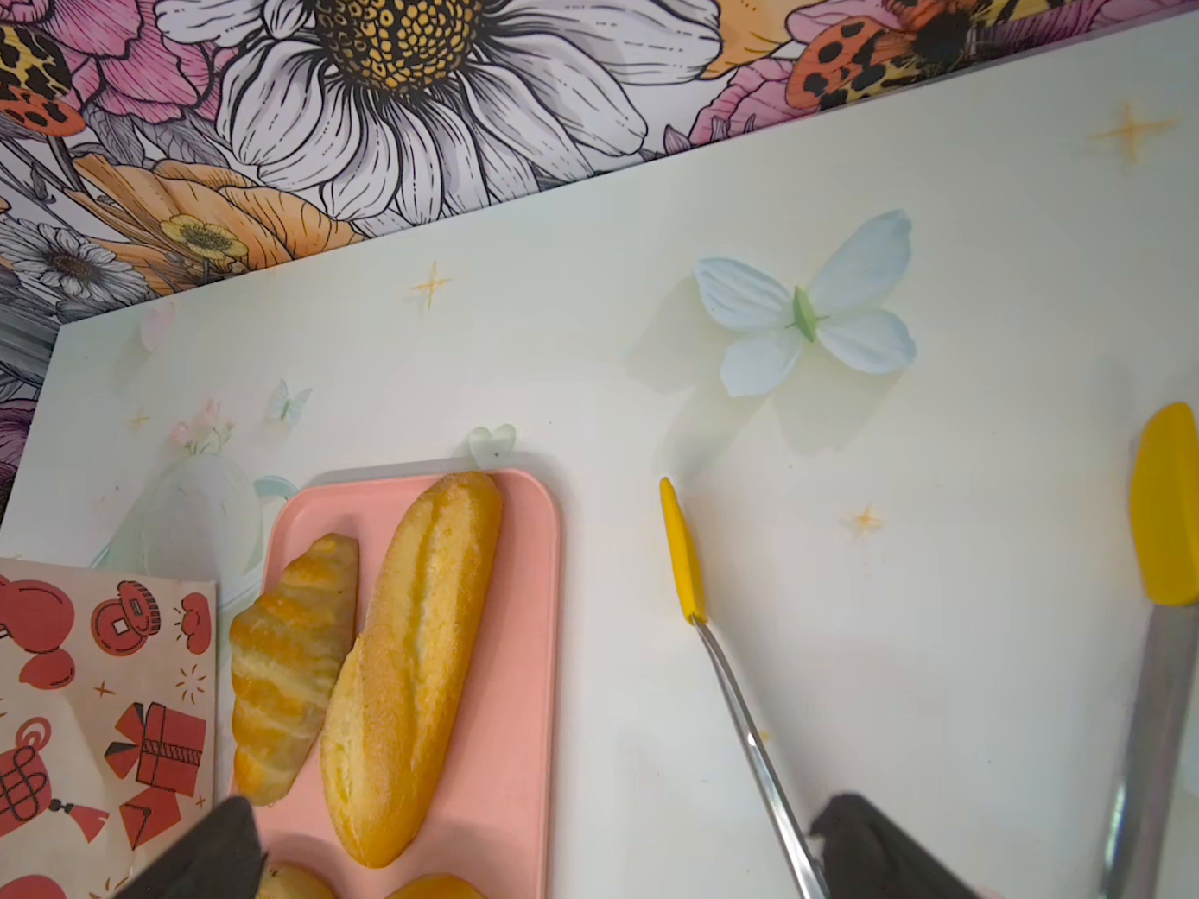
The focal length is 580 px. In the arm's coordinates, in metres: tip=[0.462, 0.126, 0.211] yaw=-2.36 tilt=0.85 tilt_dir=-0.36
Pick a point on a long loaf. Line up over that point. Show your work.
Long loaf: pixel (391, 712)
Where the gripper would land: (730, 725)
Offset right in the picture ≈ -0.159 m
Offset up in the picture ≈ 0.003 m
Picture right, in the arm's axes = (cos(yaw), sin(yaw)) = (cos(-2.36), sin(-2.36)) = (-0.710, -0.704)
Picture up, in the arm's axes = (-sin(yaw), cos(yaw)) = (0.704, -0.710)
Move = offset right * picture right + offset up * picture up = -0.159 * (-0.710, -0.704) + 0.003 * (0.704, -0.710) = (0.115, 0.110) m
Goal = tip + move = (0.462, 0.126) + (0.115, 0.110) = (0.577, 0.236) m
Length of the move = sqrt(0.115^2 + 0.110^2) = 0.159 m
Already lined up (within 0.02 m)? 0.159 >= 0.02, so no
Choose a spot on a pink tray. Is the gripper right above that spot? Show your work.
Pink tray: pixel (483, 838)
Where the gripper would land: (730, 725)
Offset right in the picture ≈ -0.127 m
Offset up in the picture ≈ -0.056 m
Picture right, in the arm's axes = (cos(yaw), sin(yaw)) = (cos(-2.36), sin(-2.36)) = (-0.710, -0.704)
Picture up, in the arm's axes = (-sin(yaw), cos(yaw)) = (0.704, -0.710)
Move = offset right * picture right + offset up * picture up = -0.127 * (-0.710, -0.704) + (-0.056) * (0.704, -0.710) = (0.051, 0.129) m
Goal = tip + move = (0.462, 0.126) + (0.051, 0.129) = (0.513, 0.255) m
Length of the move = sqrt(0.051^2 + 0.129^2) = 0.139 m
Lined up (within 0.02 m)? 0.139 >= 0.02, so no
